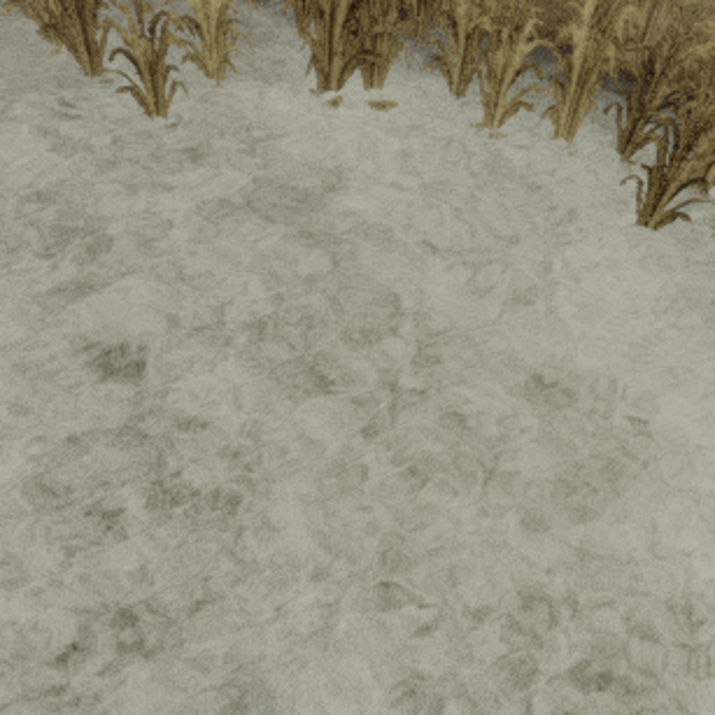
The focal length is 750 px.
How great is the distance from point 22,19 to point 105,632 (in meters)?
5.92

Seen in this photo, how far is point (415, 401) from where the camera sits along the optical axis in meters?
5.16

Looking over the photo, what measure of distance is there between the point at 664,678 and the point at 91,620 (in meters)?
3.18

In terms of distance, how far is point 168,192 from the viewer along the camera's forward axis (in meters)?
6.25

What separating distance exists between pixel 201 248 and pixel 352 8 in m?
2.42

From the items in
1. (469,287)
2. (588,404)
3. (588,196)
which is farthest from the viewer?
(588,196)

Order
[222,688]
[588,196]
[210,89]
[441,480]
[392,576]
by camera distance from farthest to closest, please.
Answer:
1. [210,89]
2. [588,196]
3. [441,480]
4. [392,576]
5. [222,688]

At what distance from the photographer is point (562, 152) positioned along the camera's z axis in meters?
7.00

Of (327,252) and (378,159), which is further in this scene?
(378,159)

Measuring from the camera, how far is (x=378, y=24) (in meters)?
6.67

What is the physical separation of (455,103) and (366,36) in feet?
3.96

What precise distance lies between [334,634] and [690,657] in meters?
2.11

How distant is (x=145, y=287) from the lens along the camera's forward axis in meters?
5.63

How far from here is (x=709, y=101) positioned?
21.1 ft

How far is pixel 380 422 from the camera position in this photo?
198 inches

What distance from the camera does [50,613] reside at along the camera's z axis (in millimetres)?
4146

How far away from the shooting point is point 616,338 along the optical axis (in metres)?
5.64

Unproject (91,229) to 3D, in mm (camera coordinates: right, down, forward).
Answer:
(-1903, -933, 5930)

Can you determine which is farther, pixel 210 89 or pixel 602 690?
pixel 210 89

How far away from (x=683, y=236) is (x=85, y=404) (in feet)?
16.4

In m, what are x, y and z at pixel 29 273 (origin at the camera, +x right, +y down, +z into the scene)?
(-2.22, -0.57, 5.62)

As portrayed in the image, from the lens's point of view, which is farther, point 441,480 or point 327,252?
point 327,252

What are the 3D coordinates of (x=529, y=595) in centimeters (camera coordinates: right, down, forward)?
(105, 144, 434)
